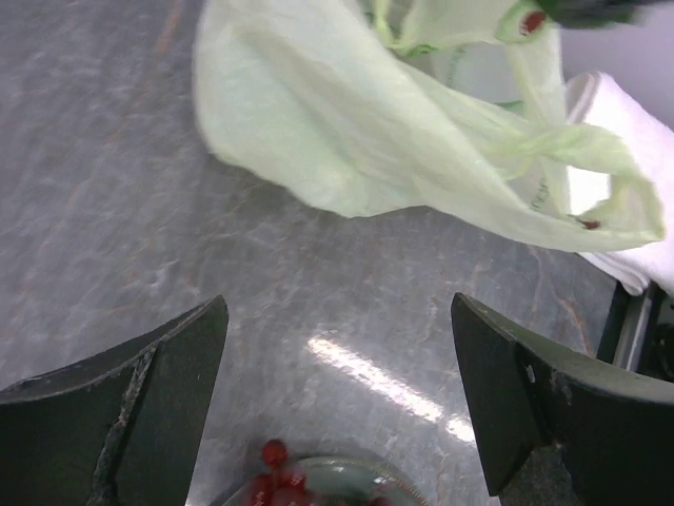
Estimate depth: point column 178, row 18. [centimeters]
The camera is 40.6 cm from point column 178, row 18.
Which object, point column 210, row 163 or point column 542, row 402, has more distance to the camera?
That's point column 210, row 163.
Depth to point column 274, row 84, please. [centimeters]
30.8 cm.
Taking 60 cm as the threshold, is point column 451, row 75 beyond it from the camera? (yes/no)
no
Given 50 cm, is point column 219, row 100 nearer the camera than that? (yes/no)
yes
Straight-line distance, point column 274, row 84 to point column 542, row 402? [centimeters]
29.0 cm or so.
